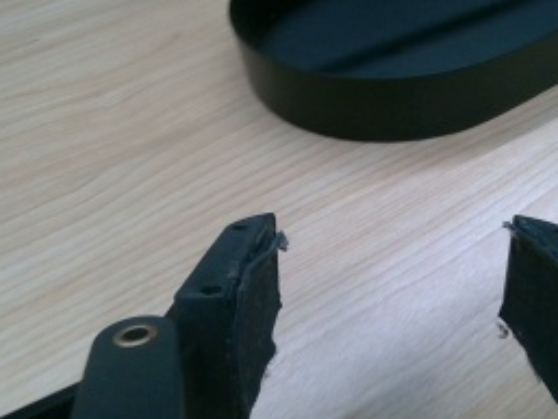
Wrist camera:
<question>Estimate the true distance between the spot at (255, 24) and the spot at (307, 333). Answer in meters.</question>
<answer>Roughly 0.171 m.</answer>
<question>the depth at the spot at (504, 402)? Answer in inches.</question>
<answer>Roughly 4.6 in.</answer>
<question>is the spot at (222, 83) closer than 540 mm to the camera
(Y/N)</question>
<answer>Y.</answer>
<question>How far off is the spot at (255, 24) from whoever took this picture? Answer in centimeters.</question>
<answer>Roughly 24.9 cm.</answer>
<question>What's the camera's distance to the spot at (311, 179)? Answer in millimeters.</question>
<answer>Roughly 186 mm.</answer>
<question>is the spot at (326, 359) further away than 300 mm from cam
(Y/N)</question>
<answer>N.</answer>
